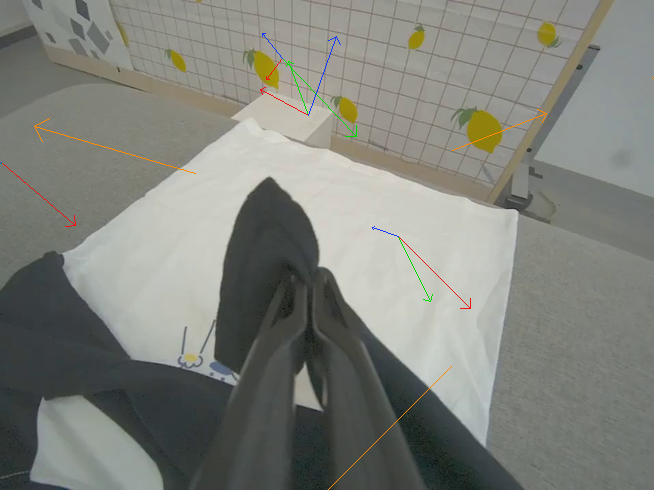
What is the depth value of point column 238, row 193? 35.2 cm
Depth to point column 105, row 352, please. 21.9 cm
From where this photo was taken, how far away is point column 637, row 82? 75.0 cm
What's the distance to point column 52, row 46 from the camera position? 124.0 cm
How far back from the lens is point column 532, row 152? 92.4 cm
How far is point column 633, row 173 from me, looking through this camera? 87.3 cm
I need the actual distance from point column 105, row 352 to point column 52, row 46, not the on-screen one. 167.1 cm
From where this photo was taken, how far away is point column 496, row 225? 36.4 cm
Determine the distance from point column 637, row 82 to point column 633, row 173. 23.0 cm
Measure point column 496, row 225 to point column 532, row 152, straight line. 70.2 cm
